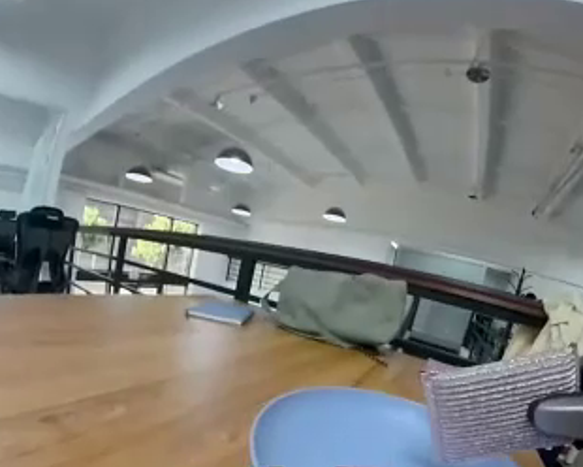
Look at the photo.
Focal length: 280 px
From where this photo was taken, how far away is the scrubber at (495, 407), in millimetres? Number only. 148
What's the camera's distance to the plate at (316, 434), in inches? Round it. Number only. 9
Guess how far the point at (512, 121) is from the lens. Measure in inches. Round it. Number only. 122
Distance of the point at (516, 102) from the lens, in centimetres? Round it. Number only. 280
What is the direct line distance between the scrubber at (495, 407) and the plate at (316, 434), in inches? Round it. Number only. 6
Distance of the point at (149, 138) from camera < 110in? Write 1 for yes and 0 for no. 0
